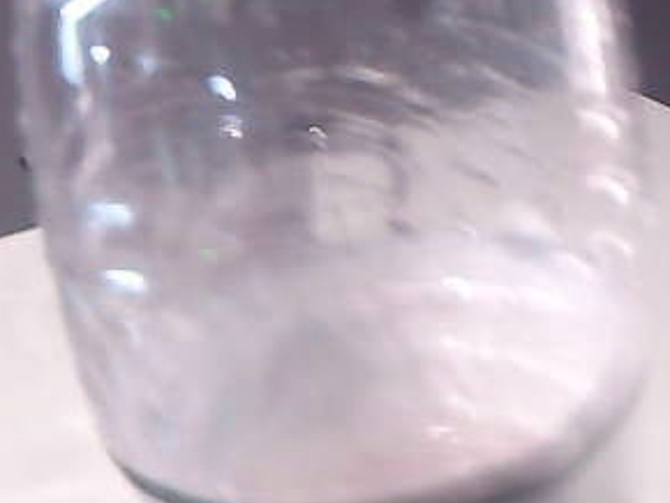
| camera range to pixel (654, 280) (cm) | 41.9 |
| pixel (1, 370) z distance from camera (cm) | 43.7 |
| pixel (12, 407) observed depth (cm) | 40.7 |
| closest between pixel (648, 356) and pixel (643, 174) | pixel (648, 356) |
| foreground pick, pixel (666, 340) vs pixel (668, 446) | pixel (668, 446) |
